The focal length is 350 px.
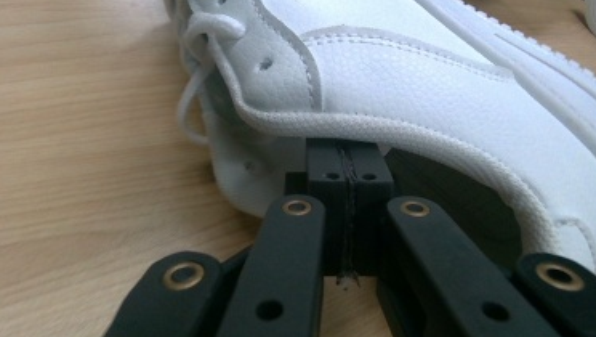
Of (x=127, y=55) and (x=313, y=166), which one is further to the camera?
(x=127, y=55)

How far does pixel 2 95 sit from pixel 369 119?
0.152m

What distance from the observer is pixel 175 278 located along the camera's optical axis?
63mm

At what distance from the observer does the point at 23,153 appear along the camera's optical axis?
13.5cm

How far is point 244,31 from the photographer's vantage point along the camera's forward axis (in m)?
0.116

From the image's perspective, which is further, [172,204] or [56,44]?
[56,44]

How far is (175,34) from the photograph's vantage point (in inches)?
7.88

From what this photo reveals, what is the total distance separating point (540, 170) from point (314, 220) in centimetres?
6.8

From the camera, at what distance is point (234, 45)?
11.6 cm

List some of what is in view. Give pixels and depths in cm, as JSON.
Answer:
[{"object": "shoe", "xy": [420, 74], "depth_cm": 9.9}]

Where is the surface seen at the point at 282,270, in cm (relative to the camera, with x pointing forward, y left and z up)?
(5.9, 0.3, -1.7)

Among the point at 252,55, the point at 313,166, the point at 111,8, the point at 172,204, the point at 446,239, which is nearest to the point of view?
the point at 446,239

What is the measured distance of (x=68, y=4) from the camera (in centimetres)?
19.2

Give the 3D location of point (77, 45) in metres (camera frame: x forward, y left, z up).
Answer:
(0.176, 0.109, 0.061)

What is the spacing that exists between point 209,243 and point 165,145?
5.0 cm

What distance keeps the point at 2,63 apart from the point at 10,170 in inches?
2.36

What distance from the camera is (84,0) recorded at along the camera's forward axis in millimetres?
197

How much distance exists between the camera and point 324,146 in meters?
0.100
